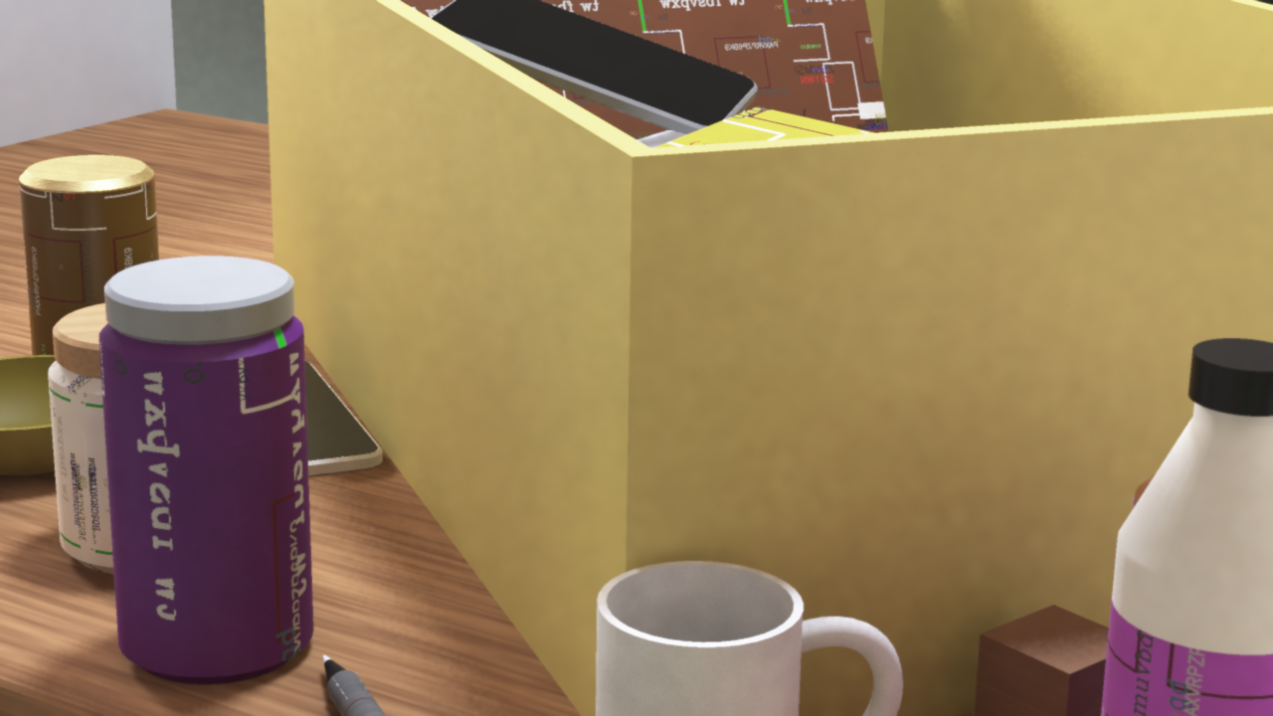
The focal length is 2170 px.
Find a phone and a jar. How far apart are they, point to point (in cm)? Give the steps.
Phone: at (602, 63), depth ≈ 105.8 cm
Jar: at (207, 467), depth ≈ 78.7 cm
Offset across the image ≈ 23.0 cm
Depth offset = 105.8 - 78.7 = 27.1 cm
Straight-line distance = √(offset across the image² + depth offset²) = √(23.0² + 27.1²) = 35.5 cm
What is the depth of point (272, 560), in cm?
81.0
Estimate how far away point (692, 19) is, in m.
1.227
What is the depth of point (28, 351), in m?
1.200
